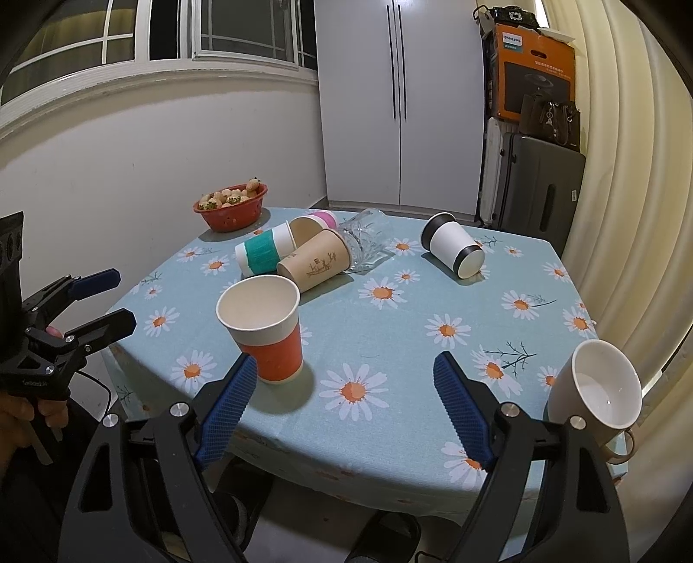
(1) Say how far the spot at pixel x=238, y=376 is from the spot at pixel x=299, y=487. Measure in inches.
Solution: 22.3
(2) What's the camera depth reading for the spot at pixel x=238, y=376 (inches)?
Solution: 3.7
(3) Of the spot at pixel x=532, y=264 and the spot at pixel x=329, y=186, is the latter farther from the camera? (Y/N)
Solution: Y
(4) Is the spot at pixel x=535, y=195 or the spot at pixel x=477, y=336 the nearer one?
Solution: spot at pixel x=477, y=336
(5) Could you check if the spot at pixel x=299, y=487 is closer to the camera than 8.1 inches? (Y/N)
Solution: N
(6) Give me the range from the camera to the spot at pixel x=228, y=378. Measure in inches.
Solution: 3.6
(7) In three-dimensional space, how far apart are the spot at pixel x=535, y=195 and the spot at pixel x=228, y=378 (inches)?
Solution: 48.7
